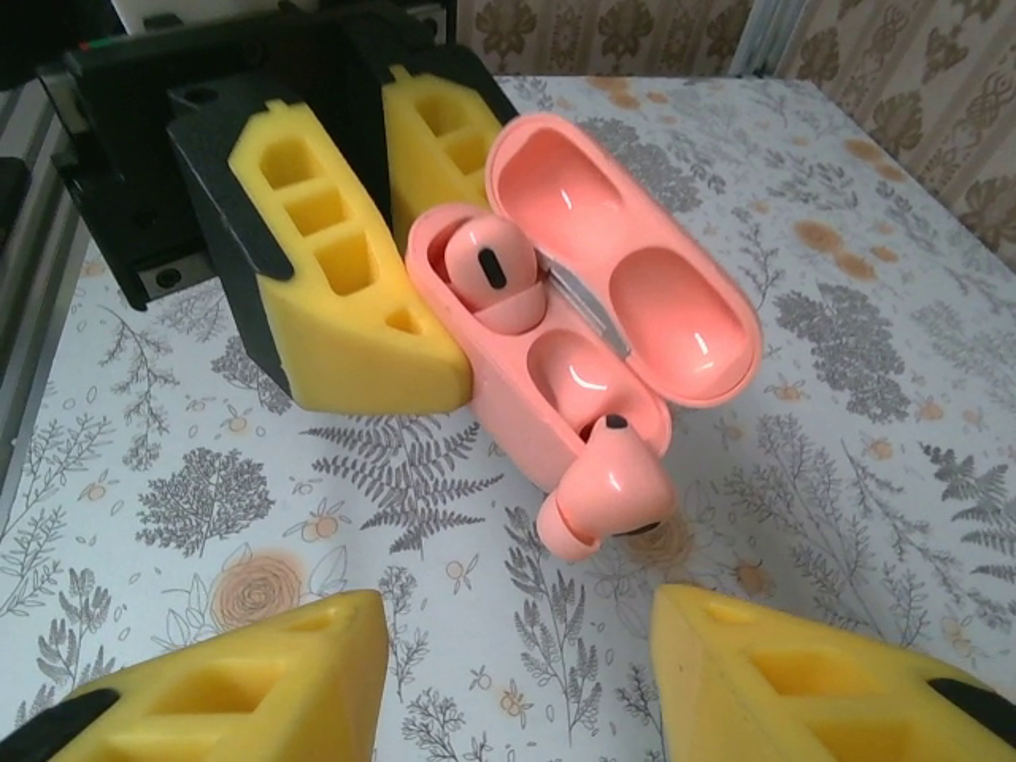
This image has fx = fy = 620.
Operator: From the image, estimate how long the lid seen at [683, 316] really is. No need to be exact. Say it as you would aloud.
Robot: Two inches
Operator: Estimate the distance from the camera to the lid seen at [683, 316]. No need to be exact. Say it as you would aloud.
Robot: Four inches
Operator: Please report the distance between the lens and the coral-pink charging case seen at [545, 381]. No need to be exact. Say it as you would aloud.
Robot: Four inches
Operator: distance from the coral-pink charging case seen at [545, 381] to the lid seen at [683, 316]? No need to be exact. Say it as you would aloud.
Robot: One inch
